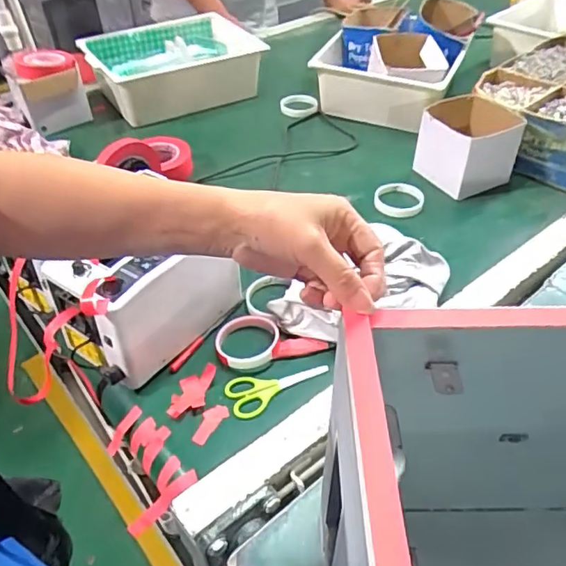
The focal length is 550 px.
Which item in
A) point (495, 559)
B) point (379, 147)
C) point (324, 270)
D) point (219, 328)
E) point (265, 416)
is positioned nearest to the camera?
point (324, 270)

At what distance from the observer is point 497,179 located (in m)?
0.97

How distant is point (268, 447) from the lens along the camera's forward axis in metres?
0.61

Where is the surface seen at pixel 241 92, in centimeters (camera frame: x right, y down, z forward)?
(-9.2, -41.9, 120.6)

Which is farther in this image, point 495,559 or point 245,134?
point 245,134

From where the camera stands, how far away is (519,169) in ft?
3.33

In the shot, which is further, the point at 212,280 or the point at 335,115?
the point at 335,115

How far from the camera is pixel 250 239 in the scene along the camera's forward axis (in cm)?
33.5

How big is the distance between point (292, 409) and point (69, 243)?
37.3 centimetres

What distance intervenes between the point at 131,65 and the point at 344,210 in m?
1.11

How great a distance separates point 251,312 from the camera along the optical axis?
2.527 ft

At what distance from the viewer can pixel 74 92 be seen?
45.75 inches

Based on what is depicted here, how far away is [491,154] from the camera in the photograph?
0.93 metres

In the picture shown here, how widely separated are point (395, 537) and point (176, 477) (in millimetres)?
391

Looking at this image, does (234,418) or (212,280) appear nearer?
(234,418)

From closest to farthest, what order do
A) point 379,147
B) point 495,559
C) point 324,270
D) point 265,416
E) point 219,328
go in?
point 324,270
point 495,559
point 265,416
point 219,328
point 379,147

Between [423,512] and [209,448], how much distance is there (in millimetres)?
239

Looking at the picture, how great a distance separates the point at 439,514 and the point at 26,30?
1215 mm

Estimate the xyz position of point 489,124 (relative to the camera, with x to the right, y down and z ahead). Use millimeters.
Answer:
(381, -292, 1018)

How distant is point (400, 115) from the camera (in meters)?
1.12

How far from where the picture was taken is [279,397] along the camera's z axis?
2.203 ft

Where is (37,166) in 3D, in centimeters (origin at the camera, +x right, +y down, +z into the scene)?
(-15.8, -7.5, 35.4)

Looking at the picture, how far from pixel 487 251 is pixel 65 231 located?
0.71 metres
